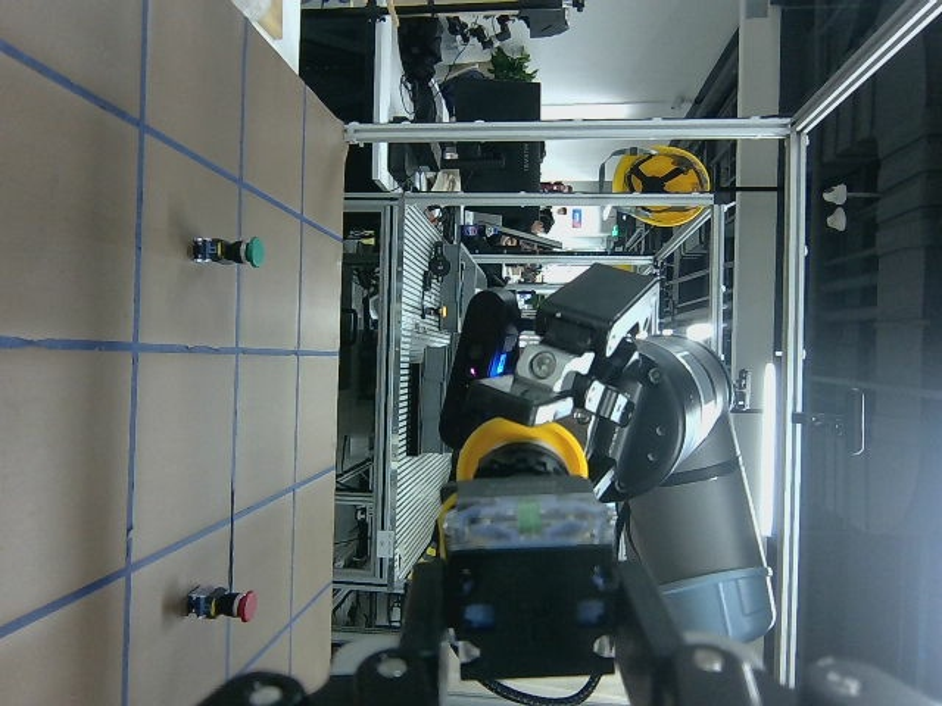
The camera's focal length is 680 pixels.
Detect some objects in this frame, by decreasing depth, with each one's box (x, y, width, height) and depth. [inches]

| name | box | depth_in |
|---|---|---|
| green push button | [244, 237, 21, 31] | 33.8 |
| red push button | [237, 591, 21, 31] | 33.7 |

